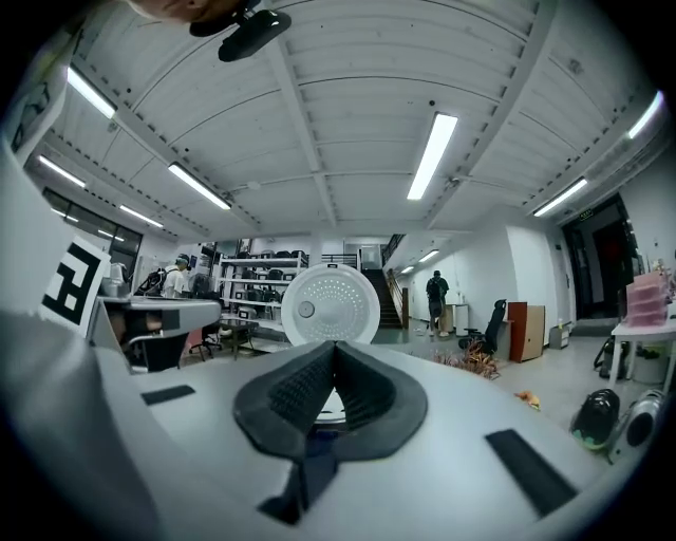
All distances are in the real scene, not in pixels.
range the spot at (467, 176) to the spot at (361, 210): 1.90 meters
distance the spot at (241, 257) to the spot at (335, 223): 2.22 meters
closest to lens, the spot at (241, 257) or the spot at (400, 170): the spot at (400, 170)
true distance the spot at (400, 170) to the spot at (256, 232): 3.42 meters
